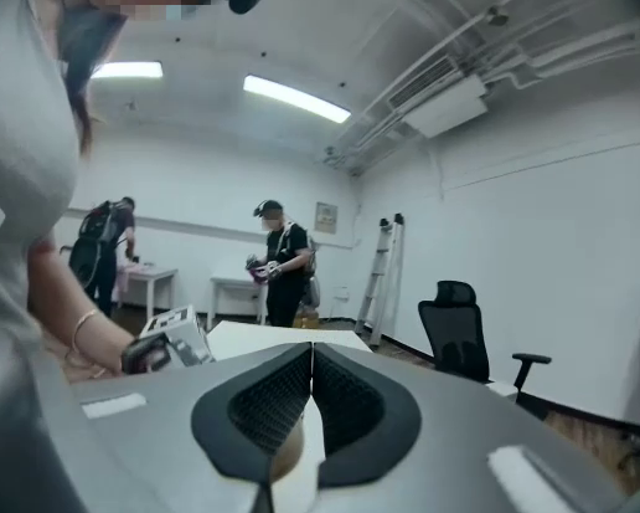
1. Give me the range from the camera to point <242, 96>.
Somewhere near 1.88 m.
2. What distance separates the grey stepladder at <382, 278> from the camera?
The depth is 2.44 m.
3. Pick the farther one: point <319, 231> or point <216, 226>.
It would be point <319, 231>.
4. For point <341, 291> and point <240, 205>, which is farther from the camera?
Point <341, 291> is further.
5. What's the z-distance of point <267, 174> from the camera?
2.71 m, roughly.
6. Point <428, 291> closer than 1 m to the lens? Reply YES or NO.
NO.
